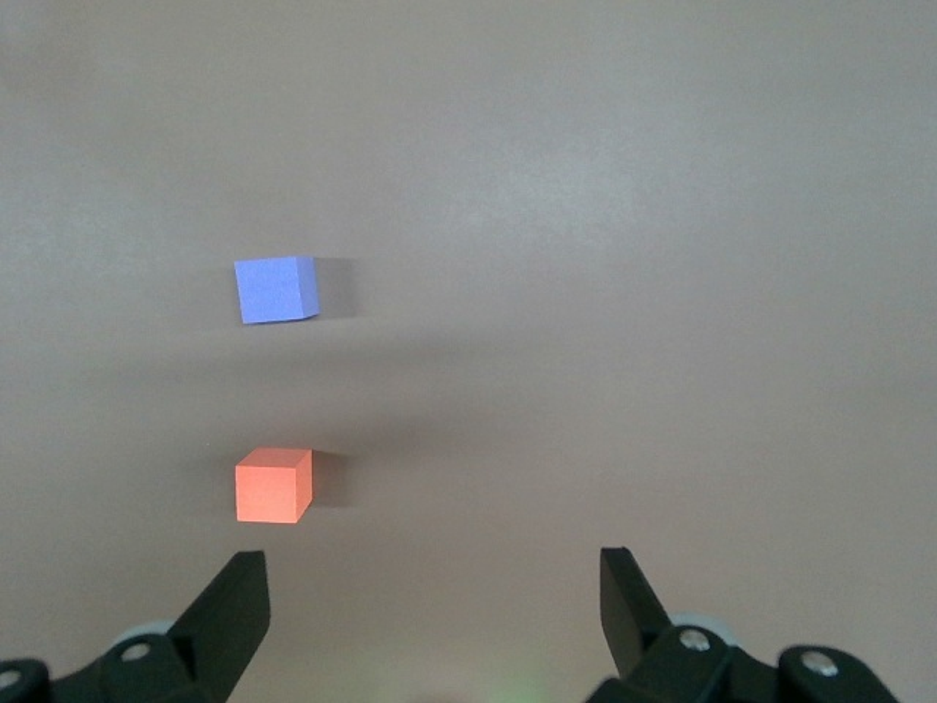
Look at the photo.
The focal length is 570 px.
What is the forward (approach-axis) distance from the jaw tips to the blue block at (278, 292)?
38.5 centimetres.
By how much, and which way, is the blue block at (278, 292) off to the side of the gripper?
Left: 16.9 centimetres.
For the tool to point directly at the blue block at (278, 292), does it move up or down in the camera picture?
Up.
